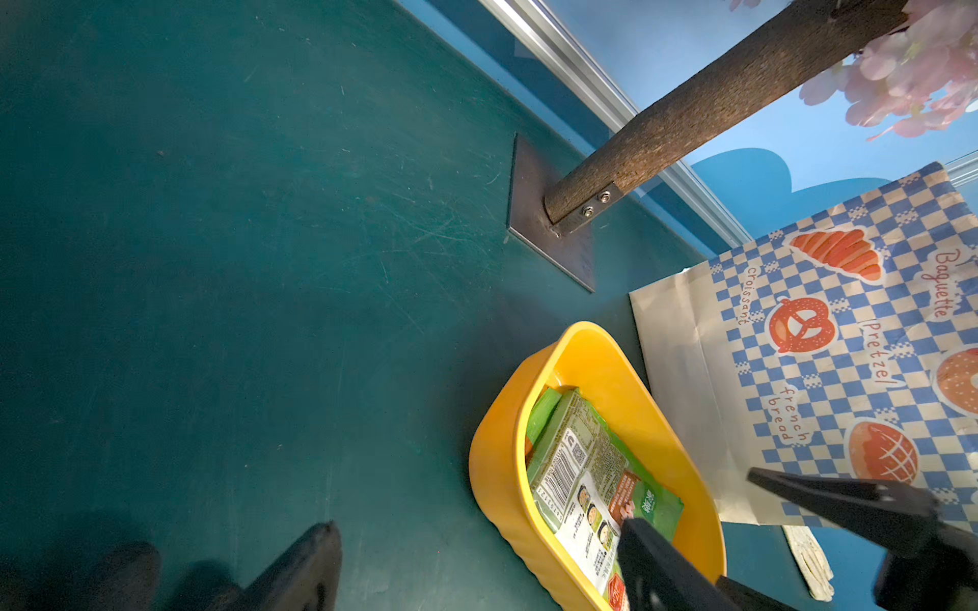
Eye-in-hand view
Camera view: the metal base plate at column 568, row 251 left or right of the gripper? right
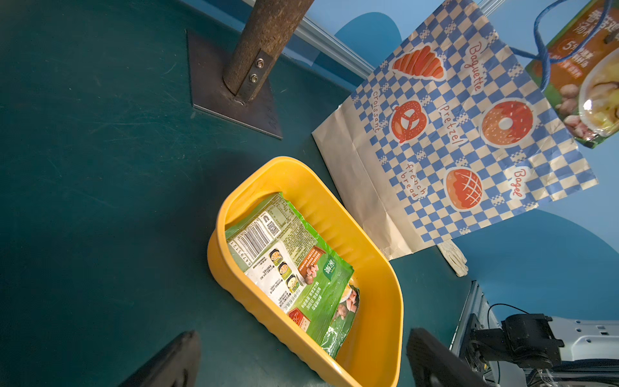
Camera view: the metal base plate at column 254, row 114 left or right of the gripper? left
